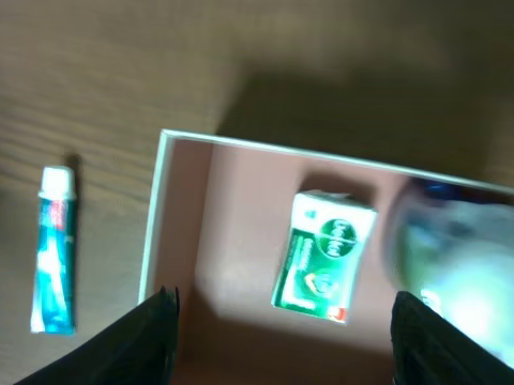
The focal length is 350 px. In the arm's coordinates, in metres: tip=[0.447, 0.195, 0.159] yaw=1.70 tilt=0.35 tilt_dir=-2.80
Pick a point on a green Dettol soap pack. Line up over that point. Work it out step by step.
Green Dettol soap pack: pixel (333, 220)
Where the gripper would land: (301, 224)
Error right in the picture: about 0.021 m
Error up in the picture: about 0.002 m
Picture right, in the arm's axes = (cos(yaw), sin(yaw)) = (cos(1.70), sin(1.70)) = (-0.129, 0.992)
Picture up, in the arm's axes = (-sin(yaw), cos(yaw)) = (-0.992, -0.129)
Move = error right * picture right + error up * picture up = 0.021 * (-0.129, 0.992) + 0.002 * (-0.992, -0.129) = (-0.005, 0.021) m
New position = tip + move = (0.447, 0.195) + (-0.005, 0.021) = (0.442, 0.216) m
Distance to move = sqrt((-0.005)^2 + 0.021^2) = 0.022 m
Lined up already (within 0.02 m)? 0.022 >= 0.02, so no
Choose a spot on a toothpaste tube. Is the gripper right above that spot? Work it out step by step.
Toothpaste tube: pixel (53, 320)
Where the gripper would land: (301, 224)
Error right in the picture: about -0.208 m
Error up in the picture: about -0.091 m
Picture right, in the arm's axes = (cos(yaw), sin(yaw)) = (cos(1.70), sin(1.70)) = (-0.129, 0.992)
Picture up, in the arm's axes = (-sin(yaw), cos(yaw)) = (-0.992, -0.129)
Move = error right * picture right + error up * picture up = -0.208 * (-0.129, 0.992) + (-0.091) * (-0.992, -0.129) = (0.117, -0.195) m
New position = tip + move = (0.447, 0.195) + (0.117, -0.195) = (0.564, 0.000) m
Distance to move = sqrt(0.117^2 + (-0.195)^2) = 0.227 m
Lined up (within 0.02 m)? 0.227 >= 0.02, so no
